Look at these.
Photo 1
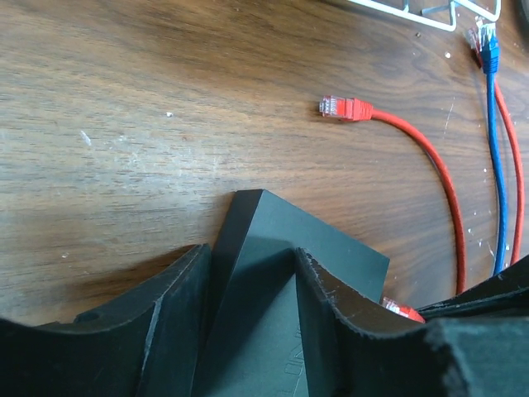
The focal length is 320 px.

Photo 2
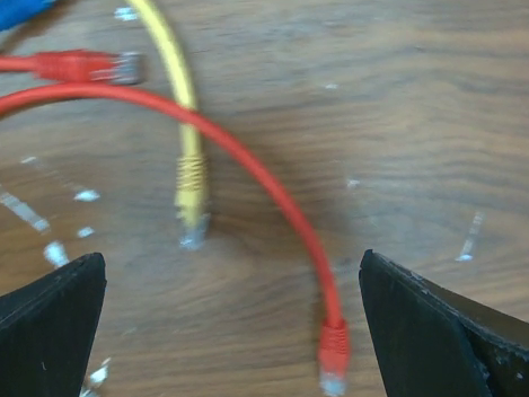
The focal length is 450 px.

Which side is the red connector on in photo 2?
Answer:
left
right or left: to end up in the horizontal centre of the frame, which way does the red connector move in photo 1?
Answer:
left
